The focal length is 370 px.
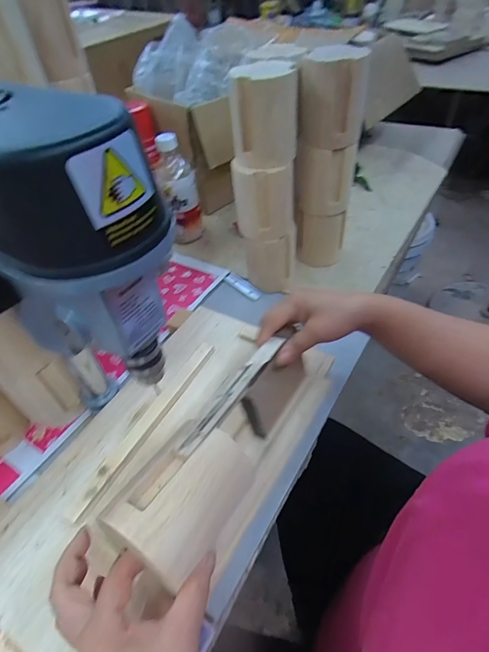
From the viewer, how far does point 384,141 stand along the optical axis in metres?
1.10

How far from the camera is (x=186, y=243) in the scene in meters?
0.72

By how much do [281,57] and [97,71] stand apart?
2.321 feet

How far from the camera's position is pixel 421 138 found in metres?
1.03

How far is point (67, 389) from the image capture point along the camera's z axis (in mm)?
445

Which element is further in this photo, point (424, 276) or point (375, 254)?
point (424, 276)

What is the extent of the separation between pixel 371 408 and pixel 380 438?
10.3 centimetres

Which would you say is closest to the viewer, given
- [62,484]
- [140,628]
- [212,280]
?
[140,628]

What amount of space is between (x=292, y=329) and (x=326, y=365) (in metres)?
0.10

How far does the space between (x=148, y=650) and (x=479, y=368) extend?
13.35 inches

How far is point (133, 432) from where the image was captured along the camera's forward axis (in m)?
0.41

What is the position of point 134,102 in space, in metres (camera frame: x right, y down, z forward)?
(-0.203, -0.413, 0.689)

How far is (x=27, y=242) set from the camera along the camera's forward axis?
0.570 ft

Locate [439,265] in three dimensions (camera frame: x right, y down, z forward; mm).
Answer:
(892, -278, 1702)

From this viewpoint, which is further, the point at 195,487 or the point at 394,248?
the point at 394,248

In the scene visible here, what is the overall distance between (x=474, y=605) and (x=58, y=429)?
0.45 m

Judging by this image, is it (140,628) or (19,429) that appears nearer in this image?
(140,628)

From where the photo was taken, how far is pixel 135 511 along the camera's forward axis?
25.1 centimetres

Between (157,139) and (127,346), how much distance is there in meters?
0.48

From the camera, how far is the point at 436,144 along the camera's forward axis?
106.8 centimetres

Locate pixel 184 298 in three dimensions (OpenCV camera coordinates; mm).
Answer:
(-99, -45, 619)

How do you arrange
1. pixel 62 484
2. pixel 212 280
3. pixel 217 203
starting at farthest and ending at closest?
pixel 217 203 → pixel 212 280 → pixel 62 484

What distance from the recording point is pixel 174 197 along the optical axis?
0.64 metres
